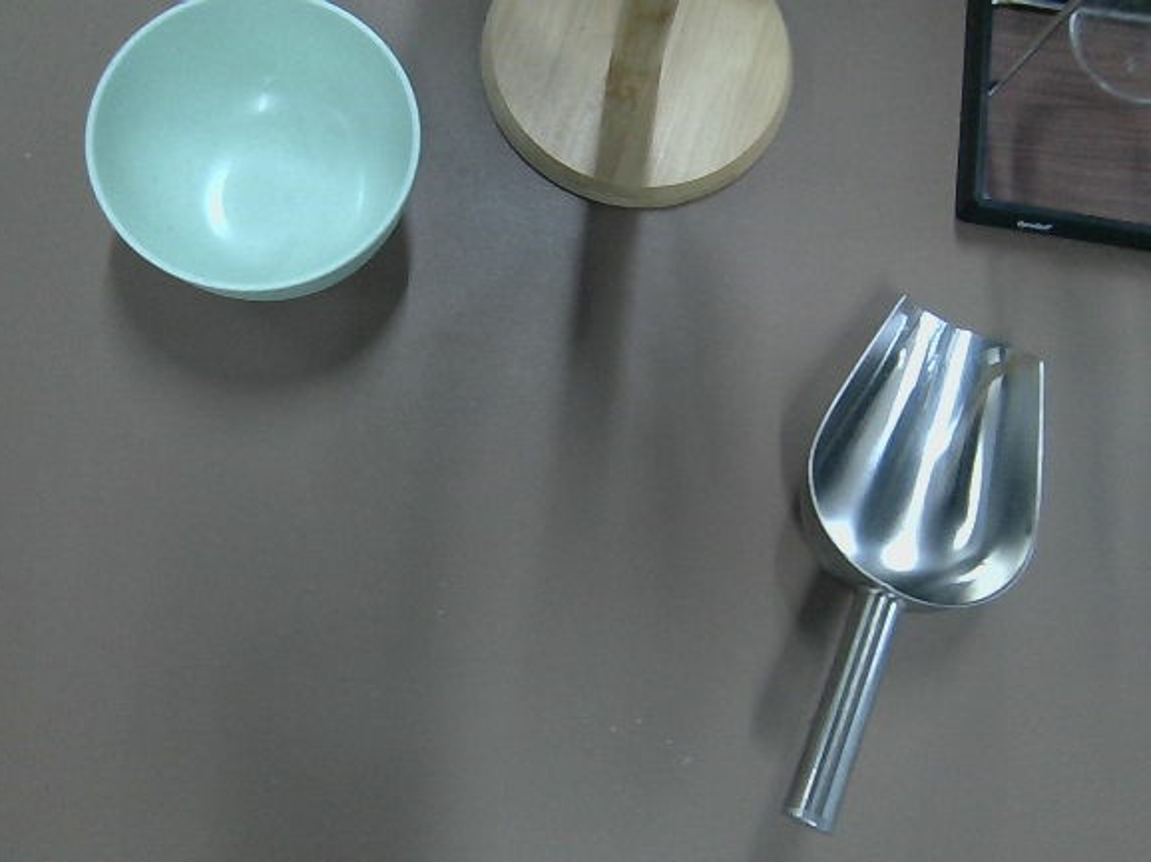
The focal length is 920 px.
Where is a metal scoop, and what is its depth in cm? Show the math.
Position in the image: (922, 482)
Edges: (823, 561), (1016, 577)
Apparent size = sqrt((1016 - 823)^2 + (577 - 561)^2) = 194 px
True size: about 7.7 cm
Distance = focal length * true size / apparent size = 920 * 7.7 / 194 = 36.5 cm
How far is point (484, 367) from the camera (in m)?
0.42
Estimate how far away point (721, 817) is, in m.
0.39
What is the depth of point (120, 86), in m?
0.38
